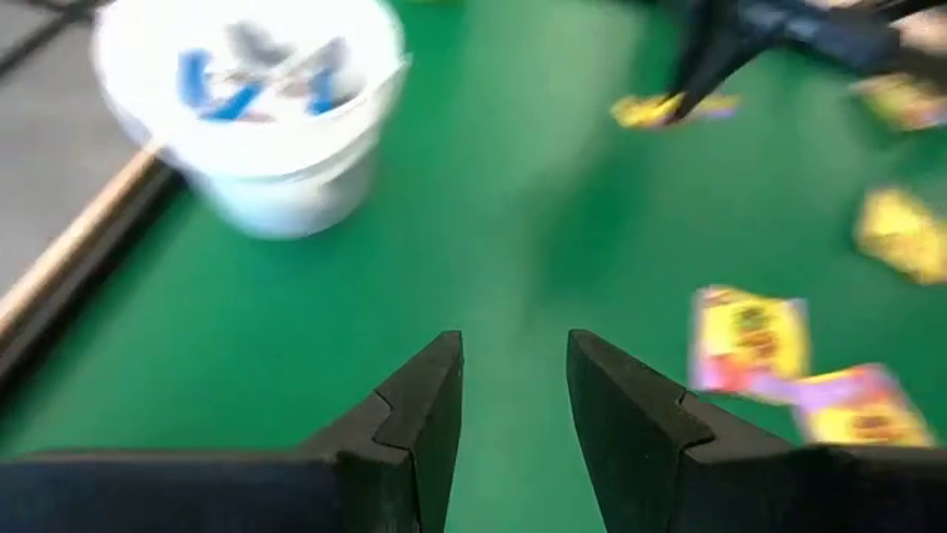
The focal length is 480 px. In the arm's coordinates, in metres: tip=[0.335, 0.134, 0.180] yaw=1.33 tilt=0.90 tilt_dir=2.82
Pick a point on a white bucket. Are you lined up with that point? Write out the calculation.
White bucket: pixel (281, 172)
Spot straight below the gripper: (463, 477)
Gap right in the image ≈ -0.105 m
Gap up in the image ≈ 0.135 m
Image right, in the arm's axes = (cos(yaw), sin(yaw)) = (cos(1.33), sin(1.33)) = (0.238, 0.971)
Image up, in the arm's axes = (-sin(yaw), cos(yaw)) = (-0.971, 0.238)
Move = gap right * image right + gap up * image up = -0.105 * (0.238, 0.971) + 0.135 * (-0.971, 0.238) = (-0.156, -0.070) m
Goal = tip + move = (0.335, 0.134) + (-0.156, -0.070) = (0.179, 0.064) m
Distance to move = sqrt((-0.156)^2 + (-0.070)^2) = 0.171 m
Lined up (within 0.02 m)? 0.171 >= 0.02, so no
